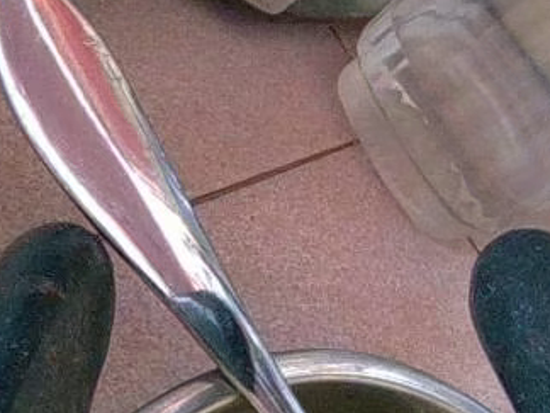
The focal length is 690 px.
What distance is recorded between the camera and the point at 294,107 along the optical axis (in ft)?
0.71

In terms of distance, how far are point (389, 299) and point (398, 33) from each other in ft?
0.27

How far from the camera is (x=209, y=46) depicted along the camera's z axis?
0.667ft

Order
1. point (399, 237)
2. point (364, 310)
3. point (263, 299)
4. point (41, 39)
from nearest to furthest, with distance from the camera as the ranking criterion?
point (41, 39), point (263, 299), point (364, 310), point (399, 237)

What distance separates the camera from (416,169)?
0.728 feet

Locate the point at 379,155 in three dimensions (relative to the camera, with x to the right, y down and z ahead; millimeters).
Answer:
(34, -17, 226)

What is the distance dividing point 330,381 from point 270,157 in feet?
0.27

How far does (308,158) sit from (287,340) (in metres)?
0.06

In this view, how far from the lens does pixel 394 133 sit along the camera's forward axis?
22.1 cm

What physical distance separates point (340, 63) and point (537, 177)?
0.254 ft

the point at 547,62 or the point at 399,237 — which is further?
the point at 399,237

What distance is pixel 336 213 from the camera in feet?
0.68

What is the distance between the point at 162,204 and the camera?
9.3cm

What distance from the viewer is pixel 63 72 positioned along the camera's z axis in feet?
0.29

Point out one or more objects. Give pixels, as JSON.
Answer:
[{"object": "steel spoon", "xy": [111, 164]}]

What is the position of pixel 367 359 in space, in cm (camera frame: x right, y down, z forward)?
(1.9, 3.2, 14.0)

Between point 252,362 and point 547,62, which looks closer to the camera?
point 252,362

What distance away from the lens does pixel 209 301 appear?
95 mm
